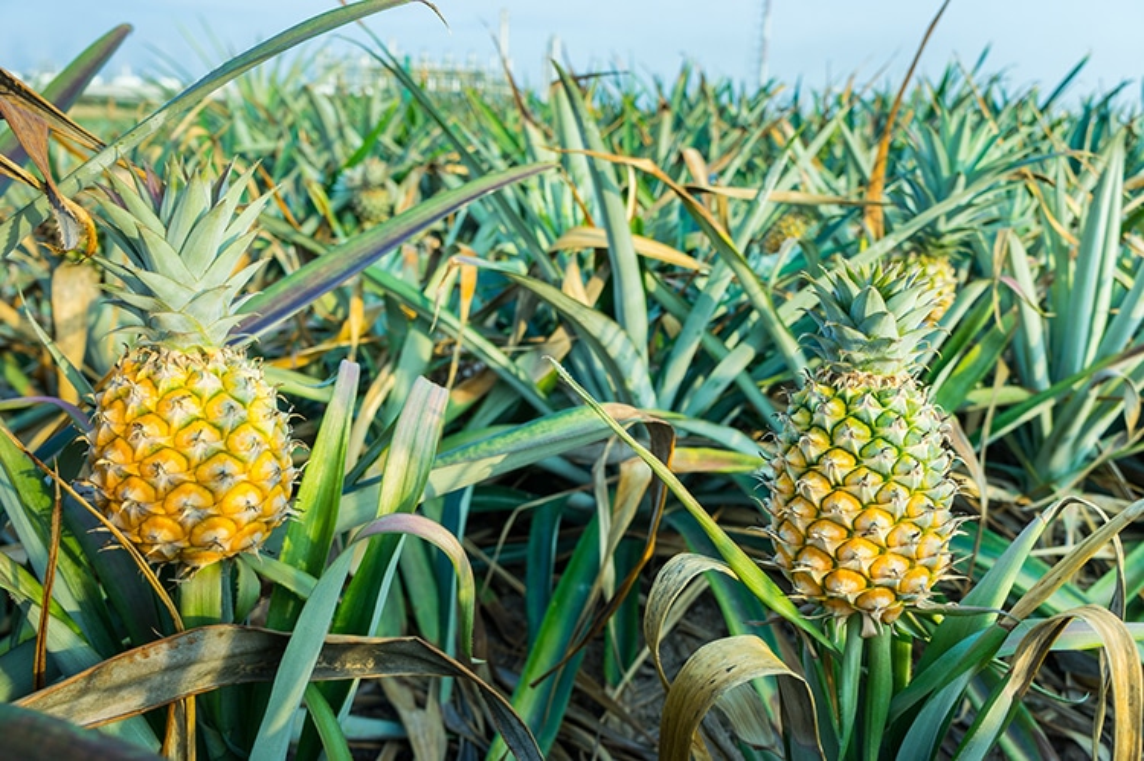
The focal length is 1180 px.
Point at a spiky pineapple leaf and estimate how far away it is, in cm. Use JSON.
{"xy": [366, 250], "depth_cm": 94.8}
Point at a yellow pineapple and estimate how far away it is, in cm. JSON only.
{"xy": [186, 380], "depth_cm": 71.4}
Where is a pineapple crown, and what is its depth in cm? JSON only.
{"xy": [182, 253], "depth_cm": 73.1}
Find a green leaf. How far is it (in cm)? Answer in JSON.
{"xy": [316, 499], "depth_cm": 80.4}
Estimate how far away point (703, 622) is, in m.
1.122
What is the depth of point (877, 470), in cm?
69.1
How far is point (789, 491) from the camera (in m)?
0.718
